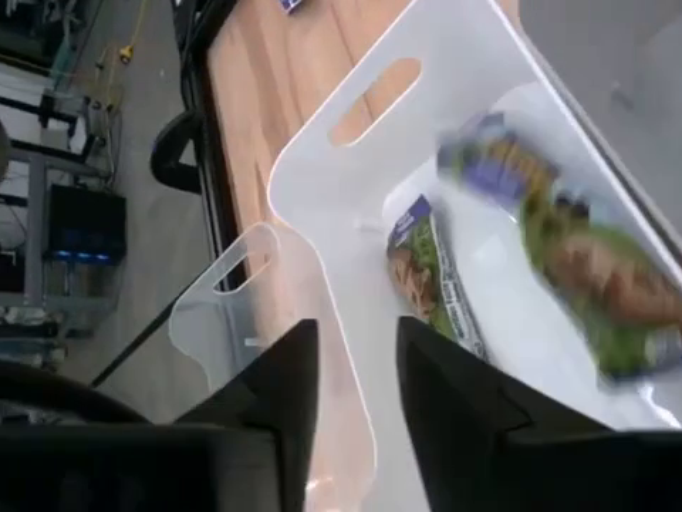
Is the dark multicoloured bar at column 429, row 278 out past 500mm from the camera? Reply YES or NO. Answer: NO
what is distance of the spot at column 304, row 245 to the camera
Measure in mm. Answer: approximately 271mm
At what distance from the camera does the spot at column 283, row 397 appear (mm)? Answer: approximately 67mm
